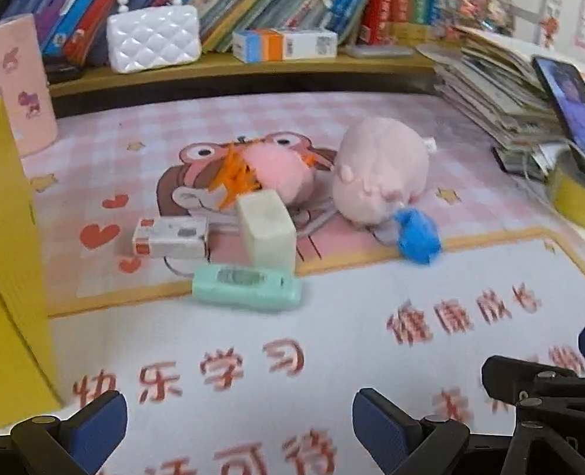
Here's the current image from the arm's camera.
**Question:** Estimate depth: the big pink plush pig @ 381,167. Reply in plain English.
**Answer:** The camera sees the big pink plush pig @ 381,167 at a depth of 31.6 centimetres.

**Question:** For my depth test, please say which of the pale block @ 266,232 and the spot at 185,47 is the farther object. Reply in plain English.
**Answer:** Depth comparison of the pale block @ 266,232 and the spot at 185,47: the farther is the spot at 185,47.

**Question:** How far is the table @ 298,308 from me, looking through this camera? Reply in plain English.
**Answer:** The range from the camera to the table @ 298,308 is 27.6 centimetres.

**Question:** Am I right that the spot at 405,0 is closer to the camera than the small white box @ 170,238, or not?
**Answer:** no

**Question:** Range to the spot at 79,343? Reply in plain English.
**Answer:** The distance from the camera to the spot at 79,343 comes out to 23.9 centimetres.

